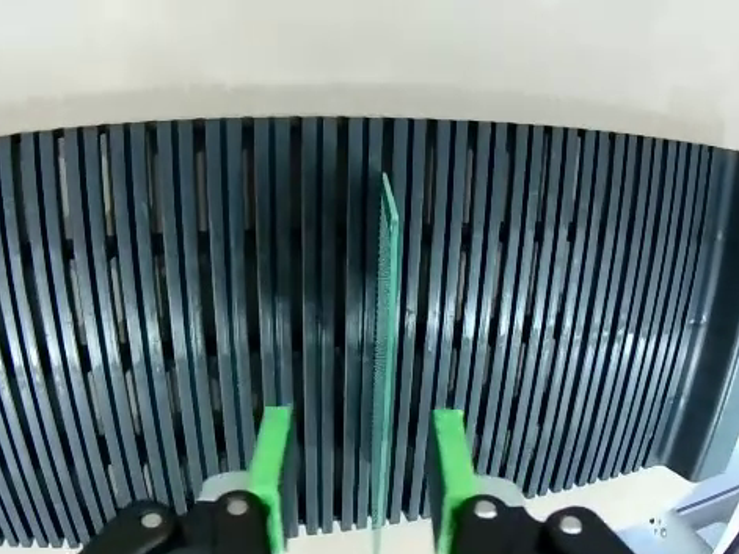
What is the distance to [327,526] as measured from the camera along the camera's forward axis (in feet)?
0.78

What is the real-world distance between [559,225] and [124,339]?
0.17 meters

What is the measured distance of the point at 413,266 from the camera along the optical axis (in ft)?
0.68

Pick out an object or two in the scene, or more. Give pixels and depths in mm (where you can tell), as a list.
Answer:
- circuit board (388,305)
- slotted rack (88,305): 179 mm

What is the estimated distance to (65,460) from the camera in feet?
0.64

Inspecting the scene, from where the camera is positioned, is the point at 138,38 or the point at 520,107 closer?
the point at 138,38

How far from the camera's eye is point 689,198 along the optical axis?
0.753 feet

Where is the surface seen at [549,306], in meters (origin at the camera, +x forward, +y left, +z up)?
(0.227, -0.076, -0.012)

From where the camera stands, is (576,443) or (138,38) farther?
(576,443)

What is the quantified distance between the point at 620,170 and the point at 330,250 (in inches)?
4.90

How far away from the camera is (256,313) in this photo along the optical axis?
0.660 feet

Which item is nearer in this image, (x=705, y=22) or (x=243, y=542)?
(x=243, y=542)

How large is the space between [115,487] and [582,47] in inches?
10.81

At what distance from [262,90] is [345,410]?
127mm

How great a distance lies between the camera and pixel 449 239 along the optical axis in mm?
207

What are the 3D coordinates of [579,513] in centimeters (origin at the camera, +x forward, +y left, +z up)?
(10.1, -4.3, -4.7)

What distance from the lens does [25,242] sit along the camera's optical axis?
171 millimetres

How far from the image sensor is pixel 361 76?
20.2cm
